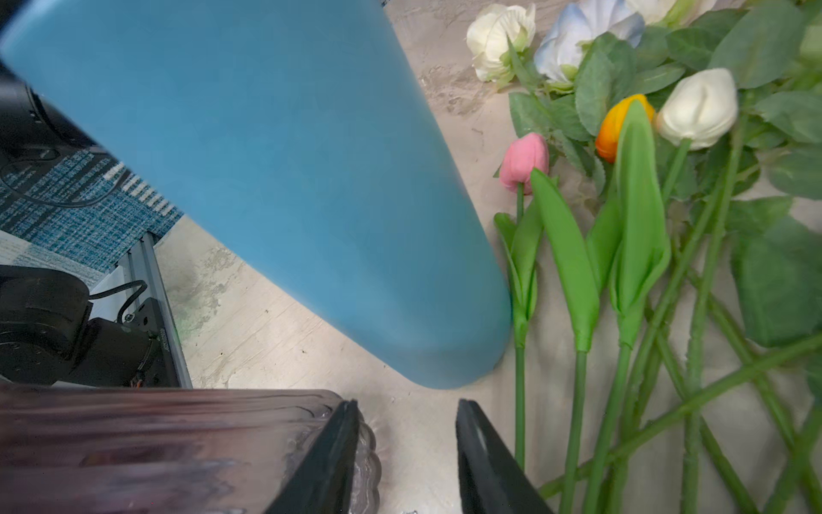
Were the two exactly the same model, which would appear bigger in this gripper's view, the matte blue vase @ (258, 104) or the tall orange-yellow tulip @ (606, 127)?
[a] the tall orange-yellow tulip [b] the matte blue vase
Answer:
[b]
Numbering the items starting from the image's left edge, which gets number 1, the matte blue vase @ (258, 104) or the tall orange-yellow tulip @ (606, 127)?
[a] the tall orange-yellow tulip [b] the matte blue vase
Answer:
[b]
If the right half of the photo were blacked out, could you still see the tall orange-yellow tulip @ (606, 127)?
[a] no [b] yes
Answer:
[a]
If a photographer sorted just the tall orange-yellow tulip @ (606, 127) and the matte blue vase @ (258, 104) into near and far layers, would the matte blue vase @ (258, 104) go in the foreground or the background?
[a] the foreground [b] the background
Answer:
[a]
